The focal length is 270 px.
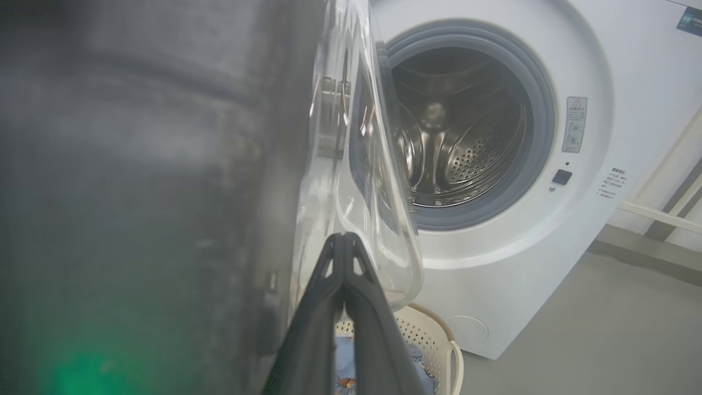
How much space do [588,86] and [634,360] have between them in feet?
2.558

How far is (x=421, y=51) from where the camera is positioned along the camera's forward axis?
38.2 centimetres

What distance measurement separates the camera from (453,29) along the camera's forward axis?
1.185 ft

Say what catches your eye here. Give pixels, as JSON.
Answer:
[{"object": "glass bowl", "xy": [372, 164]}]

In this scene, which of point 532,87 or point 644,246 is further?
point 644,246

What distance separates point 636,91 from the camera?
32.5 cm

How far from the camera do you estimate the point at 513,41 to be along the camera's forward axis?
1.139 feet

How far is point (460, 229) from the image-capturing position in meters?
0.483

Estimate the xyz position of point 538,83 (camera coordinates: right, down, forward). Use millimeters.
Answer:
(258, -149, 363)

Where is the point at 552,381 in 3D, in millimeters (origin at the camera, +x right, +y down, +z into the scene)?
(443, 414, 572)

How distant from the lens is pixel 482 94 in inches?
15.68

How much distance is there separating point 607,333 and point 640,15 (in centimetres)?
83.2

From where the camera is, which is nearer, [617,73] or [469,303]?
[617,73]

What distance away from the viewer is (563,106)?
365mm

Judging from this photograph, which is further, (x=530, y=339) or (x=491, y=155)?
(x=530, y=339)

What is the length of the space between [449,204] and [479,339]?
0.309 meters

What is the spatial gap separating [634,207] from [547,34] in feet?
4.011

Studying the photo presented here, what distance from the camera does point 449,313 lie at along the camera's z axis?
1.794ft
